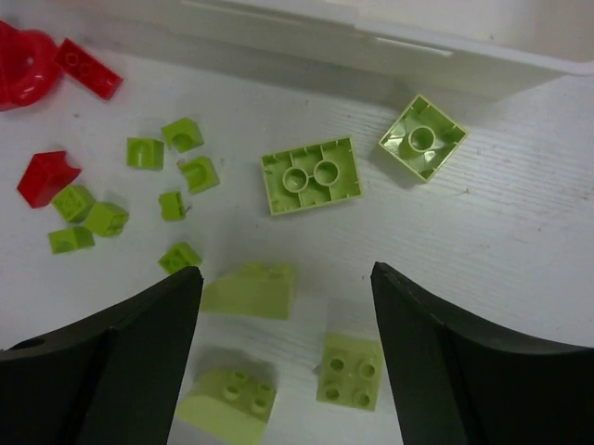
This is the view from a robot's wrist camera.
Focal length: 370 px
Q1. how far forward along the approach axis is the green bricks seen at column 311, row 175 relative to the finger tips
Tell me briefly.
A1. About 5.8cm along the axis.

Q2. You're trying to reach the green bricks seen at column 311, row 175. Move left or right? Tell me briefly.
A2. Going by the photo, right.

